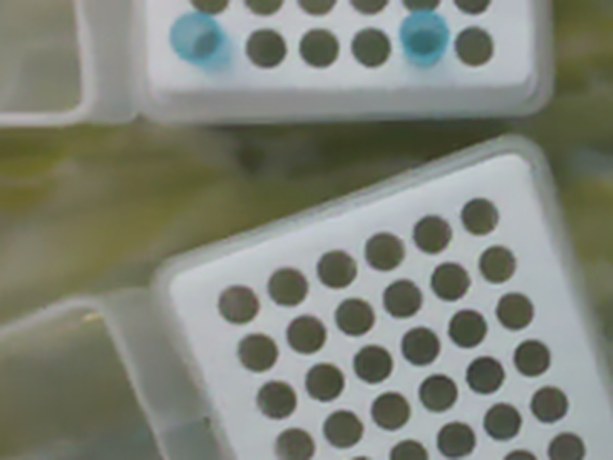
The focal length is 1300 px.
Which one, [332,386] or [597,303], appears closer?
[332,386]

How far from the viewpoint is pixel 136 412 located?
329mm

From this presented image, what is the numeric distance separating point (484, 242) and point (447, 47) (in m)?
0.040

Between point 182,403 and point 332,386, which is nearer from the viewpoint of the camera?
point 332,386

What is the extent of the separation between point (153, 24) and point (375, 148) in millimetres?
74

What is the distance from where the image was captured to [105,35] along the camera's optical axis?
282mm

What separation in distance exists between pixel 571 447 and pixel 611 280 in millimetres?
68

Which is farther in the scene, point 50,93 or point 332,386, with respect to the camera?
point 50,93

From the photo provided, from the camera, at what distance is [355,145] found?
32.4cm

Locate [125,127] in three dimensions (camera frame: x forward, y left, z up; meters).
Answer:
(0.329, 0.043, 0.024)

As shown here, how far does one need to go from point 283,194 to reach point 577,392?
0.097 metres

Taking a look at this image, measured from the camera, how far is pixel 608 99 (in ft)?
1.045

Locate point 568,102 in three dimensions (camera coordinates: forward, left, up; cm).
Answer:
(31.9, -6.4, 3.2)

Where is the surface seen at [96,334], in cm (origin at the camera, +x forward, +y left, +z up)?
(33.0, 5.0, -2.6)

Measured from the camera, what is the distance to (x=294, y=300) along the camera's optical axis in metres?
0.273

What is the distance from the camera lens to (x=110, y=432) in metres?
0.330

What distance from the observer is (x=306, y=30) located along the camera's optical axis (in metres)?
0.267

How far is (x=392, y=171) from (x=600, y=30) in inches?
2.46

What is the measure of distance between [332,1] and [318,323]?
66 mm

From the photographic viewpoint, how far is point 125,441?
33.0 cm

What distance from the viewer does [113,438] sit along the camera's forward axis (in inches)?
13.00
